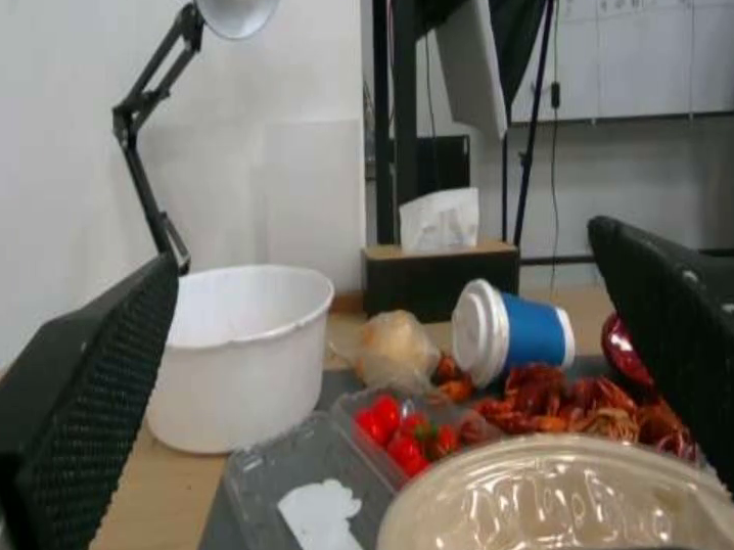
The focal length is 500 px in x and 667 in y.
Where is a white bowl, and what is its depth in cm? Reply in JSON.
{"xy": [244, 353], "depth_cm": 44.7}
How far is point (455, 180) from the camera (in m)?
2.845
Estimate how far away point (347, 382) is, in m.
0.598
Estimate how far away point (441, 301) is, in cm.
73.5
